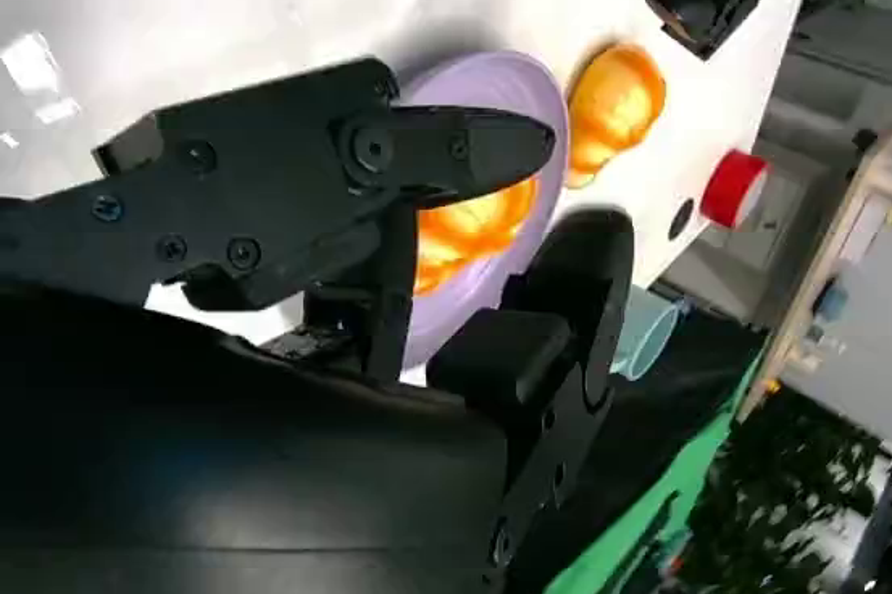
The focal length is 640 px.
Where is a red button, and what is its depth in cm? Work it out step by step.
Position in the image: (736, 189)
Endpoints: (716, 224), (750, 155)
Span in the image = √((750 − 716)² + (224 − 155)²) = 77 px
True span ≈ 9.3 cm
Distance = focal length × true span / span in the image = 640 × 9.3 / 77 = 77.3 cm
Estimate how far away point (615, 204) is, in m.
0.575
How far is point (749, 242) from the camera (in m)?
2.066
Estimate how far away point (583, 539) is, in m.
0.913
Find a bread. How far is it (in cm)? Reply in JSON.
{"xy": [468, 226], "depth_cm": 32.3}
